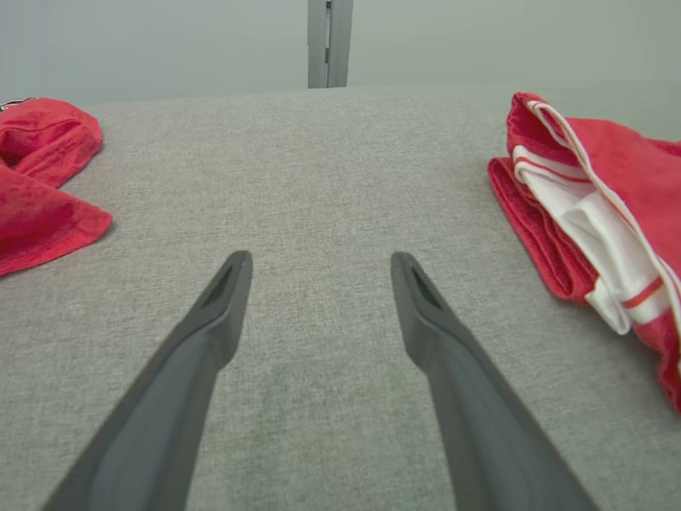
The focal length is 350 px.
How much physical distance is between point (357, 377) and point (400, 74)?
672 mm

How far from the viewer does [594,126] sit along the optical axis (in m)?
0.201

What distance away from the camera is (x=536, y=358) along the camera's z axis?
15.5cm

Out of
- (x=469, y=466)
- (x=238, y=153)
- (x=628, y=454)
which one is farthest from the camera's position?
(x=238, y=153)

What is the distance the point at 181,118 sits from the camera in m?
0.287

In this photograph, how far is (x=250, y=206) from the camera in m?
0.203

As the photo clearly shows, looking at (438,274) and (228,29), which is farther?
(228,29)

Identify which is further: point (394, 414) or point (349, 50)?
point (349, 50)

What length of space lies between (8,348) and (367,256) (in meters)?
0.170

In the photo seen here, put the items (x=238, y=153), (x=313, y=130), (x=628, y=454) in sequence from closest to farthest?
(x=628, y=454) < (x=238, y=153) < (x=313, y=130)

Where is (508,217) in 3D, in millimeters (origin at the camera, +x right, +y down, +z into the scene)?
(97, -22, 208)

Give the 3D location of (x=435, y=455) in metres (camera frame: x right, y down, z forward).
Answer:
(0.034, 0.073, 0.129)

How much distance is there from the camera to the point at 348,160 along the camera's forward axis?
242 millimetres

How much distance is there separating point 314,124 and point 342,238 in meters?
0.135

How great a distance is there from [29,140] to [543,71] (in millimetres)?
901

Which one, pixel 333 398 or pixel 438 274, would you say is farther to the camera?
pixel 438 274

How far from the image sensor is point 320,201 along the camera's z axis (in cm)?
21.0

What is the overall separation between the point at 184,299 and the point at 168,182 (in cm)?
9.7

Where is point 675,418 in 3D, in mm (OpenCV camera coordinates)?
(135, 66, 145)

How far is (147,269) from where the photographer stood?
0.168 m

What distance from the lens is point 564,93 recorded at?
375 millimetres

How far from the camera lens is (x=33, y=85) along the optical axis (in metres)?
0.494

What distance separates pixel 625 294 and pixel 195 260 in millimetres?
199
